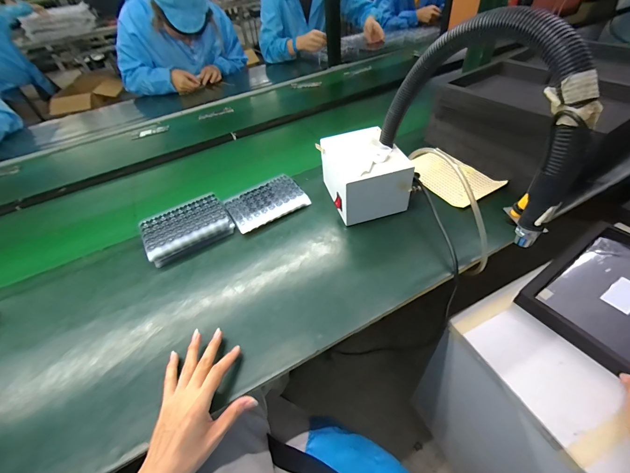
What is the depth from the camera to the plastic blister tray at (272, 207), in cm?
60.1
